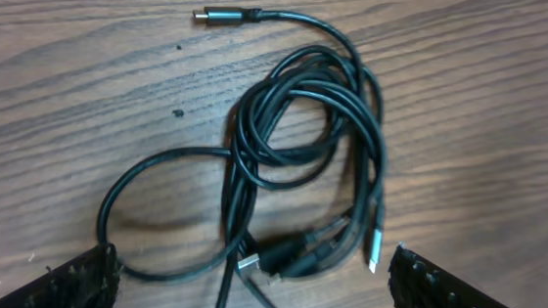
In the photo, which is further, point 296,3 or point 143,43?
point 296,3

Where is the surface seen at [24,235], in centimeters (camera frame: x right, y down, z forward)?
(-13.1, 4.3, 16.0)

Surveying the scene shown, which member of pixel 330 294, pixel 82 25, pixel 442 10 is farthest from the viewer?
pixel 442 10

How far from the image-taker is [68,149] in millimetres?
168

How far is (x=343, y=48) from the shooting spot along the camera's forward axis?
0.217 m

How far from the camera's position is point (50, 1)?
0.557 feet

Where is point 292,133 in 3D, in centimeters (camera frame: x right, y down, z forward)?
(1.1, -1.3, 20.4)

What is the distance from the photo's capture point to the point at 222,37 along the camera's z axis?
195 millimetres

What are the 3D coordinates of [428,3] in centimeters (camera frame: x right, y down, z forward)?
(11.4, -11.2, 23.8)

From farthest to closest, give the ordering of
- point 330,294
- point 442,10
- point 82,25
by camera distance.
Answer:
point 442,10 > point 330,294 > point 82,25

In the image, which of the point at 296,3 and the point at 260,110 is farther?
the point at 296,3

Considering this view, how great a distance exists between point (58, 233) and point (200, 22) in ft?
0.474

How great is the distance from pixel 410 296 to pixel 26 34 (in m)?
0.216

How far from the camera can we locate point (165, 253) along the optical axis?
179 millimetres

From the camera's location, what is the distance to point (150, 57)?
0.183 metres

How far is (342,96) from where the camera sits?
19.1cm

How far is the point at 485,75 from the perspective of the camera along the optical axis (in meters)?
0.248

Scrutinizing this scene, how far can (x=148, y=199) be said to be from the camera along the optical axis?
17.8 centimetres

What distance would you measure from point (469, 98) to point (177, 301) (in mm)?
245

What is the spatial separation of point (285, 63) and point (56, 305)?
0.554 feet

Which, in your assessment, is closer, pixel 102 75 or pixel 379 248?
pixel 102 75

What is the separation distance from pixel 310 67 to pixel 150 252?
143mm

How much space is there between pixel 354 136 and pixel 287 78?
64 millimetres
